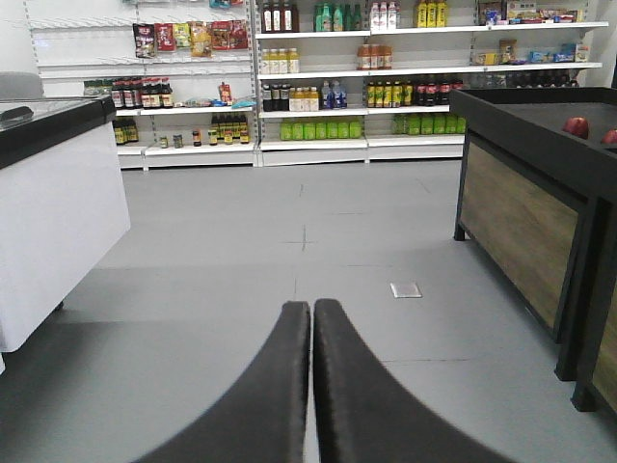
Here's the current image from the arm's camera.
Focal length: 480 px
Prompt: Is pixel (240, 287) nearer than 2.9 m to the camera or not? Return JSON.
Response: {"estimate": true}

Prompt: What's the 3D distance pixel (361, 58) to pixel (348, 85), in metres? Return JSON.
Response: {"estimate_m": 0.29}

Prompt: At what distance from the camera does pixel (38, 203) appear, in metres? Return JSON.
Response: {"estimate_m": 1.28}

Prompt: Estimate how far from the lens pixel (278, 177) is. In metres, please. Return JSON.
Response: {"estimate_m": 3.69}

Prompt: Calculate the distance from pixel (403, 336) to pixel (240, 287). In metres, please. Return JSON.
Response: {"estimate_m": 0.75}

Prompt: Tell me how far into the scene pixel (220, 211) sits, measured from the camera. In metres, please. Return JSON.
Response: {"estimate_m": 3.03}

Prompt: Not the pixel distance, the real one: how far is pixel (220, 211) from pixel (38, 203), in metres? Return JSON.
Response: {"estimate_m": 1.75}

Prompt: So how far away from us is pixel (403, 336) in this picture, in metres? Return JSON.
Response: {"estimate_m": 1.73}

